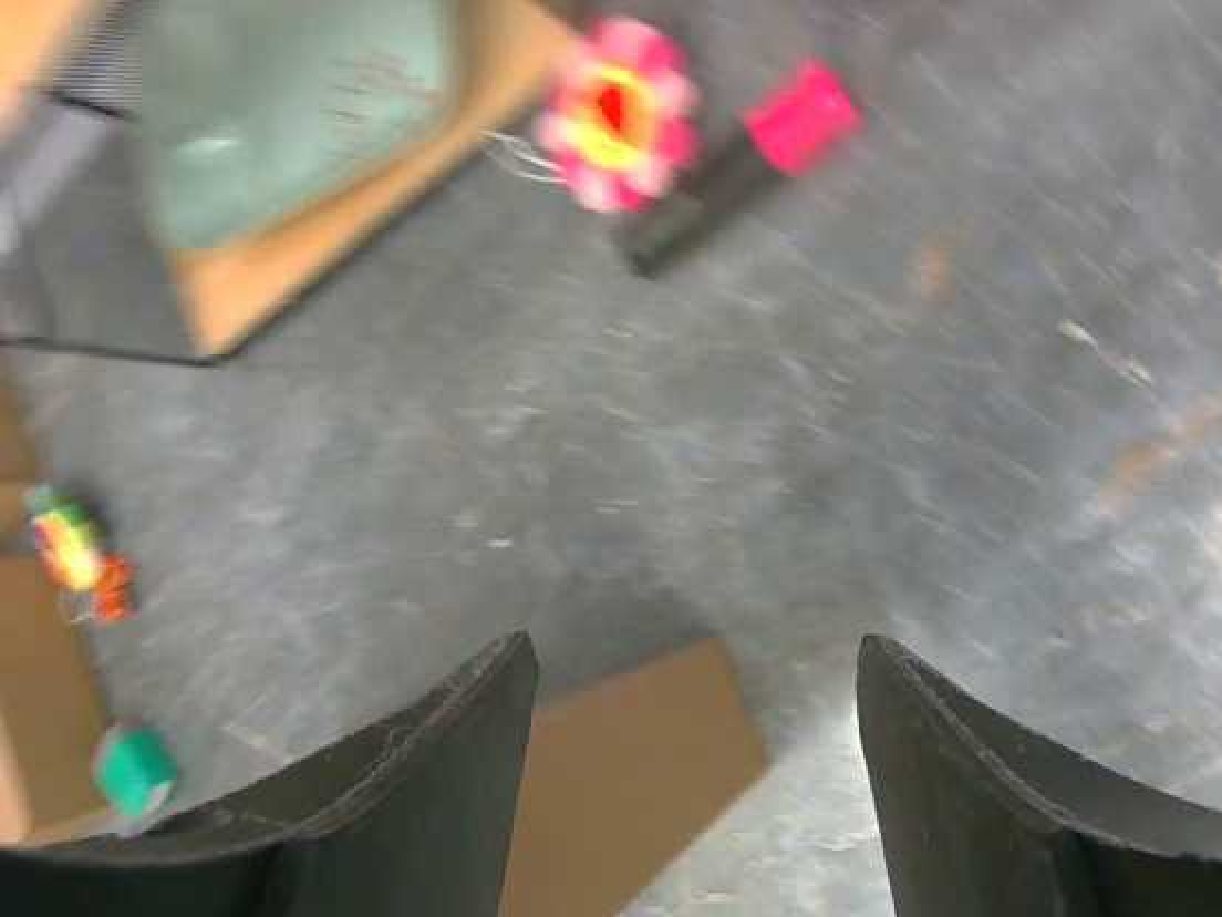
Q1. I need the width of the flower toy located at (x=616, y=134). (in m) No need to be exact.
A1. I'd say 0.07 m.

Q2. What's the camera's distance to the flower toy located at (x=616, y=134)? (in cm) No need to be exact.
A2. The depth is 35 cm.

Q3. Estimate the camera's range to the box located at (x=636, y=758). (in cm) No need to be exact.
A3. It's about 29 cm away.

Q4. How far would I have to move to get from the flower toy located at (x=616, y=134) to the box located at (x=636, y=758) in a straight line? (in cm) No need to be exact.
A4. About 25 cm apart.

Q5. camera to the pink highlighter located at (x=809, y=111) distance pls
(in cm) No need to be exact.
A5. Estimated at 31 cm.

